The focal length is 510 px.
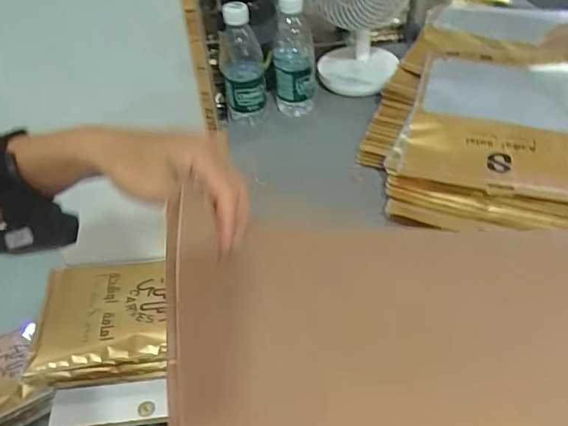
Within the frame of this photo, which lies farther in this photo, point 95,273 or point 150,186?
point 95,273

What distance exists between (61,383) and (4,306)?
0.846 m

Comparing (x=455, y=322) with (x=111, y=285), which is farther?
(x=111, y=285)

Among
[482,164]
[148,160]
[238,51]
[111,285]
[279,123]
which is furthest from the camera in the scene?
[111,285]

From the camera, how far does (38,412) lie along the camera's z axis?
112.4cm

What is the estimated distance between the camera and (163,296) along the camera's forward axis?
37.09 inches

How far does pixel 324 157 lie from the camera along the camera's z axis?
725mm

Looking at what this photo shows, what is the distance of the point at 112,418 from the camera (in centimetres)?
83.9

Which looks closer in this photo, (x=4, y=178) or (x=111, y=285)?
(x=4, y=178)

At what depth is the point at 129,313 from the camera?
2.949 feet

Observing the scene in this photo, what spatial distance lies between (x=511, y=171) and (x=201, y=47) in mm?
433

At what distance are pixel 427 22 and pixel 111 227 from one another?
76.9 cm

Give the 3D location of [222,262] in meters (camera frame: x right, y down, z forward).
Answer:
(-0.047, 0.039, 0.392)

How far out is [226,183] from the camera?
0.398 metres

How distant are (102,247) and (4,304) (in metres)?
0.678

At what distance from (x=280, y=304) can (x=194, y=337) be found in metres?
0.083

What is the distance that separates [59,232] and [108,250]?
70.2 centimetres

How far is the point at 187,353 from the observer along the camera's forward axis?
362mm

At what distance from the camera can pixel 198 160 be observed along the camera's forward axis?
1.270 feet

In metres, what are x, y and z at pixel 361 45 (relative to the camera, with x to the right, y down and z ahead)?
(0.132, -0.283, 0.861)

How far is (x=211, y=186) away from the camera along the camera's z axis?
396 mm

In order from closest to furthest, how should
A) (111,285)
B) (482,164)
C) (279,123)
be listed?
(482,164)
(279,123)
(111,285)

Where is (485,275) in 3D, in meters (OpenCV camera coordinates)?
(0.169, 0.052, 0.420)
